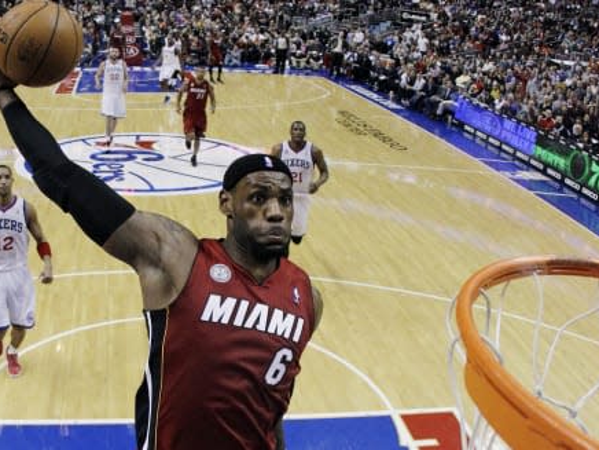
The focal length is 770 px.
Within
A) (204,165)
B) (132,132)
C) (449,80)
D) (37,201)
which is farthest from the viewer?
(449,80)

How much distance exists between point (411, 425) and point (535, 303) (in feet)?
10.2

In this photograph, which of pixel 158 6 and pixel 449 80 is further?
pixel 158 6

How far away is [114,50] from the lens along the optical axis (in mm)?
13448

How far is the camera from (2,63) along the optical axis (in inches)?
91.4

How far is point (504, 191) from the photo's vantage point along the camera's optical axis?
43.0 ft

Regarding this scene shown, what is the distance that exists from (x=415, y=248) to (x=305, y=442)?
4736mm

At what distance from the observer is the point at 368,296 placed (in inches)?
326

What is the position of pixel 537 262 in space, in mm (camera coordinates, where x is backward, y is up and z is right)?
(-3468, -171, 1097)

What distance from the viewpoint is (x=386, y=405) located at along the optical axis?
6169 mm

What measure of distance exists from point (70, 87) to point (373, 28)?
1440cm

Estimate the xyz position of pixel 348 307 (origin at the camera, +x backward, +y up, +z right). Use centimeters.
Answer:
(-798, -86, 51)

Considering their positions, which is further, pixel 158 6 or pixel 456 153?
pixel 158 6

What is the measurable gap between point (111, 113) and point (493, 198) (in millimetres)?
6780

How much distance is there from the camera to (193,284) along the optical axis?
2262 mm

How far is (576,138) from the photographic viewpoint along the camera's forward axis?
14.7 metres

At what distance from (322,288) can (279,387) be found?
6.02m

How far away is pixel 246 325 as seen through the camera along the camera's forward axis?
7.58 ft

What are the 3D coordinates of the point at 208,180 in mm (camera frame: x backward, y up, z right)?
(-12268, 699, -1447)

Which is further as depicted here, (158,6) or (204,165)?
(158,6)

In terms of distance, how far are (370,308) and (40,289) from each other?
11.3 ft

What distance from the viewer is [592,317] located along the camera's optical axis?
8.30 meters

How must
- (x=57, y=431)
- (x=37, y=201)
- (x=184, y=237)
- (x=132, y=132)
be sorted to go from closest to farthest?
1. (x=184, y=237)
2. (x=57, y=431)
3. (x=37, y=201)
4. (x=132, y=132)
